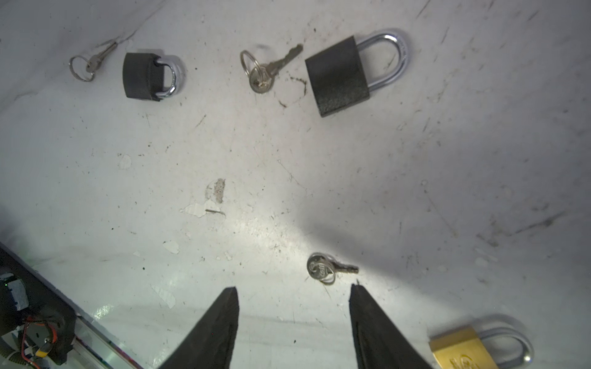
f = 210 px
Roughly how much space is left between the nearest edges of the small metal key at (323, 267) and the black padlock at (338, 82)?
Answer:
82 millimetres
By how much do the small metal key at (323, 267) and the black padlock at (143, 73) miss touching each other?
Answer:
152 millimetres
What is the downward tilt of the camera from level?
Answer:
71°
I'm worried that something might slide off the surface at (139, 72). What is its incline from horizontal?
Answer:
4°
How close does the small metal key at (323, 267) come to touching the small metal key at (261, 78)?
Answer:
105 millimetres
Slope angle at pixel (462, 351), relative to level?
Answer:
21°
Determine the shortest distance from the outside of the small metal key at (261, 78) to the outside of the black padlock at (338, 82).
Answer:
14 millimetres
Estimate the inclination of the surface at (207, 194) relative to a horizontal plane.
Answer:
0°
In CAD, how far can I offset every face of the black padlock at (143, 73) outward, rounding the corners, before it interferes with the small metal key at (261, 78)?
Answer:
51 millimetres
